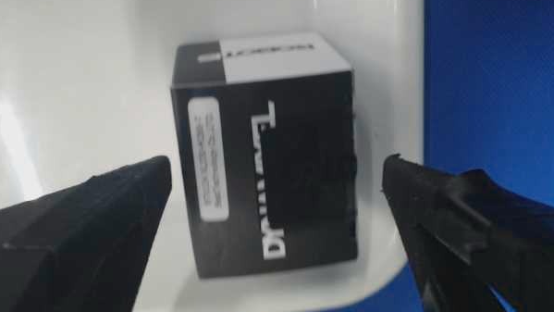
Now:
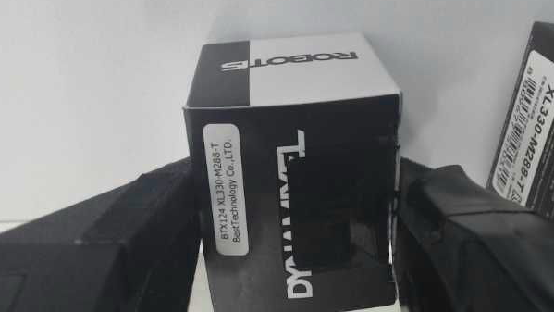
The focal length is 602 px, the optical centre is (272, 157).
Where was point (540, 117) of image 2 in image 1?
out of view
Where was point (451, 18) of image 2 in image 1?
out of view
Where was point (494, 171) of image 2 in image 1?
out of view
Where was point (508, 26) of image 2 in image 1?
out of view
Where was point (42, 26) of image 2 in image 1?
out of view
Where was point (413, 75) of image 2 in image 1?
out of view
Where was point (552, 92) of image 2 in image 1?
out of view
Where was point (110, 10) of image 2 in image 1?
out of view
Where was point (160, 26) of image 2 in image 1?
out of view
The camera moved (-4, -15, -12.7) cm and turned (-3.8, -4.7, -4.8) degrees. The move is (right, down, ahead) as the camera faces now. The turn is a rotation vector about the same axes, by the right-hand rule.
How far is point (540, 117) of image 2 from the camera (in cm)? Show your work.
Match in image 1: out of view, so can't triangulate
Depth by eye: about 16.5 cm
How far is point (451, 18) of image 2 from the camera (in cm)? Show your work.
Match in image 1: out of view, so can't triangulate
Depth by eye: about 17.5 cm
